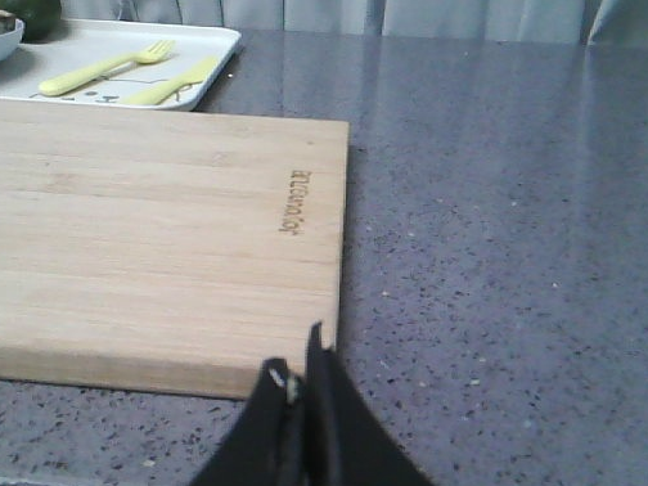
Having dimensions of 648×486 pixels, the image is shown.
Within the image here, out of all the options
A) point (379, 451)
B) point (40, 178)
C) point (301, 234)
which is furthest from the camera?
point (40, 178)

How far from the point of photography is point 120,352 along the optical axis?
207 mm

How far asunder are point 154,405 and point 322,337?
60 mm

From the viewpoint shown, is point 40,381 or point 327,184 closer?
point 40,381

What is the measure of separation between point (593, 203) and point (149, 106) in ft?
0.933

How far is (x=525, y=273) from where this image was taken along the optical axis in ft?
0.970

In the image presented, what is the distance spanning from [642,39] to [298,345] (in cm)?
68.5

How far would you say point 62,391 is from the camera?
0.212m

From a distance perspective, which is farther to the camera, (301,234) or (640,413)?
(301,234)

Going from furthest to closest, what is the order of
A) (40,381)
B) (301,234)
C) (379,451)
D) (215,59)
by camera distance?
1. (215,59)
2. (301,234)
3. (40,381)
4. (379,451)

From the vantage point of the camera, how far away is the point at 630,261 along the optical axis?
12.22 inches

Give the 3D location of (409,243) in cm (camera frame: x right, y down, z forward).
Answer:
(4.2, 0.0, 31.3)

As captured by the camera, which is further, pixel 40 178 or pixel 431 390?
pixel 40 178

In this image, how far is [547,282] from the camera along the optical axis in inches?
11.42

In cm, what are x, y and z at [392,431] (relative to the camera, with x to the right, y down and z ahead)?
(2.2, 6.0, 20.6)

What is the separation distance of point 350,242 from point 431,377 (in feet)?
0.320

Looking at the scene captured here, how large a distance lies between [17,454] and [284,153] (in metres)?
0.218

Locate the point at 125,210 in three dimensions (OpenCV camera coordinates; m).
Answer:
(-0.092, -0.015, 0.289)

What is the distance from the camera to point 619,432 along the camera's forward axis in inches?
8.38

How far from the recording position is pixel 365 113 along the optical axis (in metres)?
0.486

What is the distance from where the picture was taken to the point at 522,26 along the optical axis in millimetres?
720

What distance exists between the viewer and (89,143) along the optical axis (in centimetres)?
35.9

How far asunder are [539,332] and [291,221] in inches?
4.49
